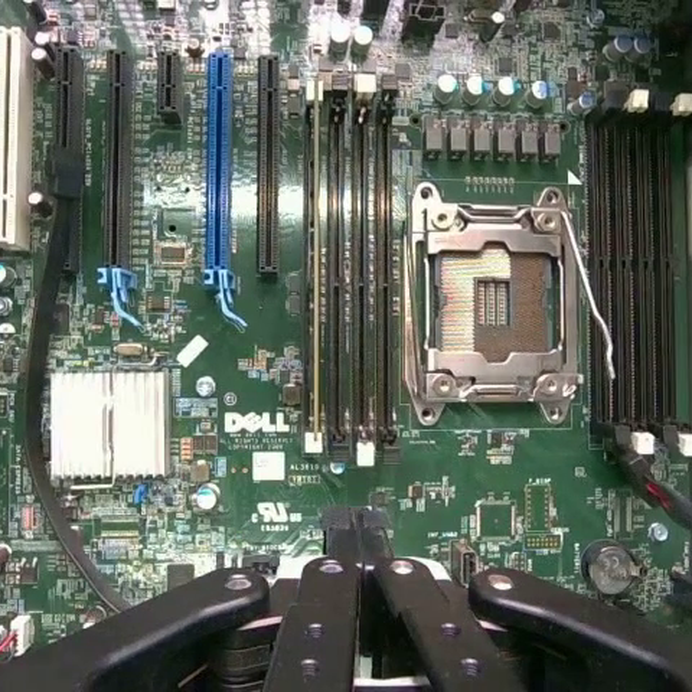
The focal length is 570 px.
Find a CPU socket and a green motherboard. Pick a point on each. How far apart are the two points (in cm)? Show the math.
CPU socket: pixel (490, 273), depth ≈ 24.2 cm
Green motherboard: pixel (513, 483), depth ≈ 24.3 cm
Gap across the image ≈ 9.1 cm
Depth gap = 24.3 - 24.2 = 0.1 cm
Straight-line distance = sqrt(gap across the image^2 + depth gap^2) = sqrt(9.1^2 + 0.1^2) = 9.1 cm
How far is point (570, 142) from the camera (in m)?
0.25
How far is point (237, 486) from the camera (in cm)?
23.4
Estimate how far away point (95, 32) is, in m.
0.24
